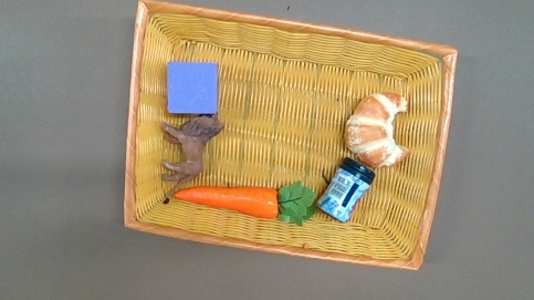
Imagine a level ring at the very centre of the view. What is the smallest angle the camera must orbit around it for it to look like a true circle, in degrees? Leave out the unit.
5
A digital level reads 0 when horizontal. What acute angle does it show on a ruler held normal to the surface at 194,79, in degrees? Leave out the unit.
87
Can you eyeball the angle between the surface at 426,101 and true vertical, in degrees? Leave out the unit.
33
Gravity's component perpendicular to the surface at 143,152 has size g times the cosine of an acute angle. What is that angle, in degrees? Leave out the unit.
67
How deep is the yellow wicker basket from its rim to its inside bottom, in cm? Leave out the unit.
6.7
